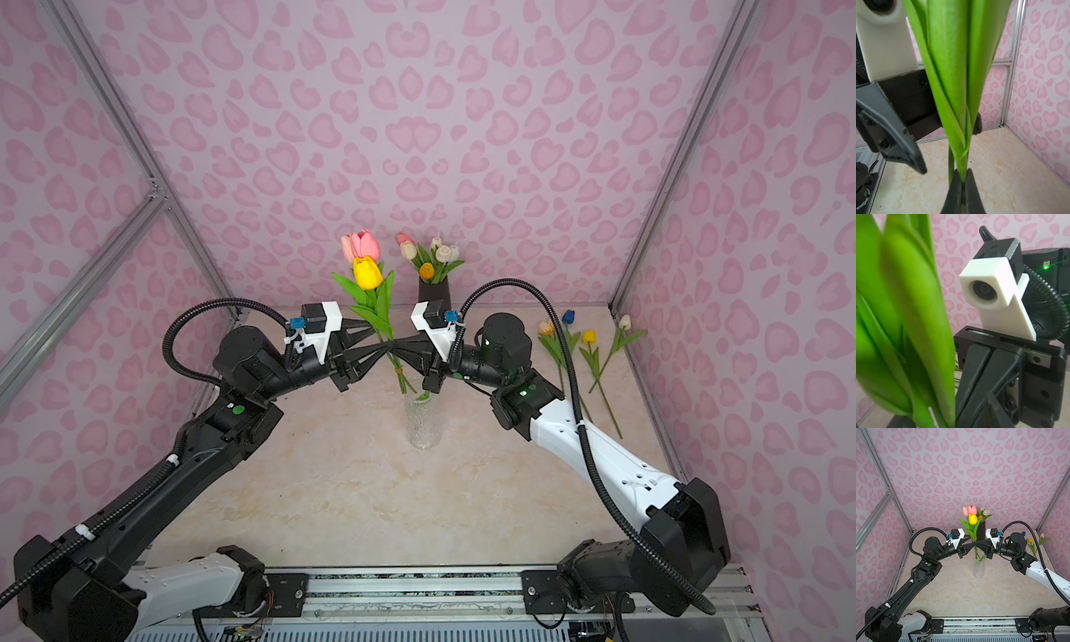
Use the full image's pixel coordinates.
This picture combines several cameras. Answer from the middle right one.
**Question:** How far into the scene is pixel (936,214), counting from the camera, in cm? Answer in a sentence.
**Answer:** Pixel (936,214) has a depth from the camera of 67.5 cm.

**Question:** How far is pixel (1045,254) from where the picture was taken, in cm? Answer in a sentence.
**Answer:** The distance between the lens and pixel (1045,254) is 18.2 cm.

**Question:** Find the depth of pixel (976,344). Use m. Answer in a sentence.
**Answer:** The range from the camera to pixel (976,344) is 0.159 m.

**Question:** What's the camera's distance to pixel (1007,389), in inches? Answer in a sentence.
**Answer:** Looking through the camera, pixel (1007,389) is about 5.8 in away.

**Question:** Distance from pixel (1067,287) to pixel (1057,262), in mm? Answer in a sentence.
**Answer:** The distance of pixel (1057,262) from pixel (1067,287) is about 38 mm.

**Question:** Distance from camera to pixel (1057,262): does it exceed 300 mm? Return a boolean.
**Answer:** False

